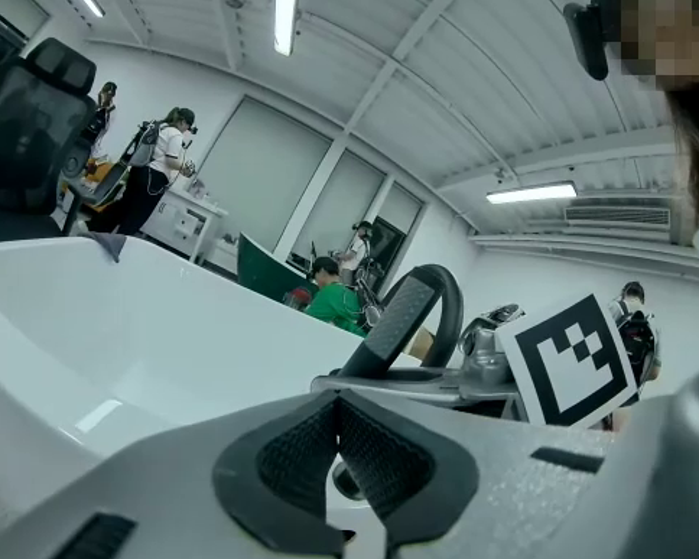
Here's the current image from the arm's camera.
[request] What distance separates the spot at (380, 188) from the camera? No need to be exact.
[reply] Depth: 3.4m.
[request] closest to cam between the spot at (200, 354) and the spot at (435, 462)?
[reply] The spot at (435, 462) sits closer.
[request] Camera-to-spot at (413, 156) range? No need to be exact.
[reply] The depth is 3.1m.
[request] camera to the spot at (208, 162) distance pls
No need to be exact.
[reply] Approximately 2.6m.
